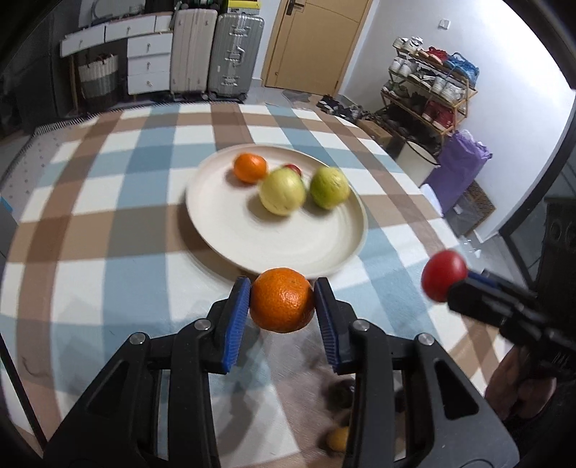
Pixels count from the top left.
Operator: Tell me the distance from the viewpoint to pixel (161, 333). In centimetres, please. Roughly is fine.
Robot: 14 cm.
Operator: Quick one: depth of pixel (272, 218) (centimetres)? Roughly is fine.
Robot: 24 cm.
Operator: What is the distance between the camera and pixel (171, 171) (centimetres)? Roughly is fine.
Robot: 26 cm.
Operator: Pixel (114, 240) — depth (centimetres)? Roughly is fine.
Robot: 17 cm.
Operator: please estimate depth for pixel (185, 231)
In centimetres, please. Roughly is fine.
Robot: 21 cm.
